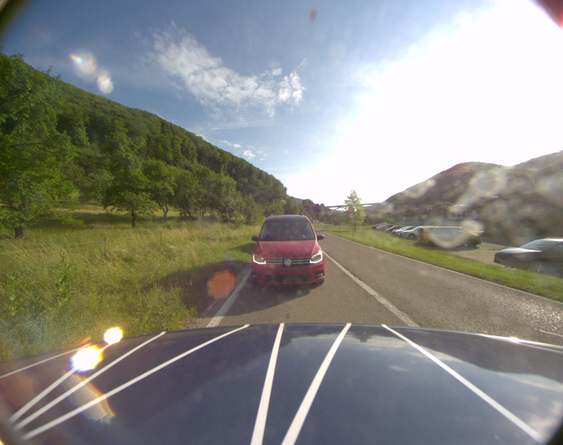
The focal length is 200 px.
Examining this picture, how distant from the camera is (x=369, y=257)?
8904 millimetres

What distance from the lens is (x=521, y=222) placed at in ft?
70.8

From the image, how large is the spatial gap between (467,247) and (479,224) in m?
28.5

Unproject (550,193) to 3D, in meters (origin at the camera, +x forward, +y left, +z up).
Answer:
(21.37, -28.91, 3.41)

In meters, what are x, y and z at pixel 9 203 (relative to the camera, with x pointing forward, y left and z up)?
(8.91, 12.29, 0.96)

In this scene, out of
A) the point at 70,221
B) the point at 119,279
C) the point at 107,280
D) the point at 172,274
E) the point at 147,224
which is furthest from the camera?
the point at 147,224

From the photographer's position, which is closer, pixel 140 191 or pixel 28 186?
pixel 28 186

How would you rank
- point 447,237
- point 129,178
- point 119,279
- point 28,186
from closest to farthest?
point 119,279, point 28,186, point 129,178, point 447,237

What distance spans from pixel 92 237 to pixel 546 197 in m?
42.8

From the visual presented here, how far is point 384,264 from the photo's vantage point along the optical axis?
24.7ft

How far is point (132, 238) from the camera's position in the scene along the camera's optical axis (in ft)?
46.4

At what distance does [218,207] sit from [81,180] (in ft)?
108

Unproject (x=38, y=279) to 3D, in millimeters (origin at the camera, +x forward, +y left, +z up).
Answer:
(5149, 6369, -1419)

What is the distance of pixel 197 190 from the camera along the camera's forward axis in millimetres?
27044

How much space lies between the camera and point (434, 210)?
52.2 meters

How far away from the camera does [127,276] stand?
5.95 meters

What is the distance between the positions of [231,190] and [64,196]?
1418 cm

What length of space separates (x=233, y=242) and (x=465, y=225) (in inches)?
2013

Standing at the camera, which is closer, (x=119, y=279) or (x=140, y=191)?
(x=119, y=279)

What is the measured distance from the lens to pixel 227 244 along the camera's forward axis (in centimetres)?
1291

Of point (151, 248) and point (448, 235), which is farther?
point (448, 235)

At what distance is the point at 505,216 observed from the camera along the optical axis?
82.7 feet

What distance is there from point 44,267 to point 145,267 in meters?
2.36
